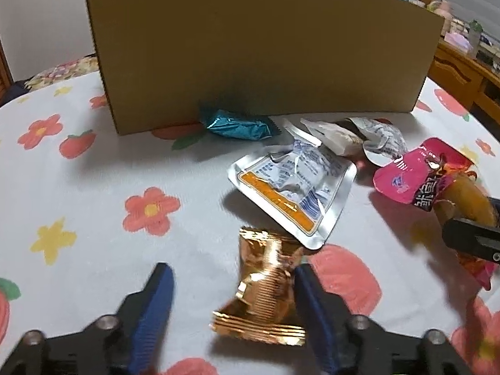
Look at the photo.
### Reading the image from its top edge downward, does the silver packet at pixel (x=300, y=183) come before the teal wrapper?
no

### Sweeping your gaze up the frame from its lower edge, which would you notice first, the teal wrapper or the silver packet at pixel (x=300, y=183)?
the silver packet

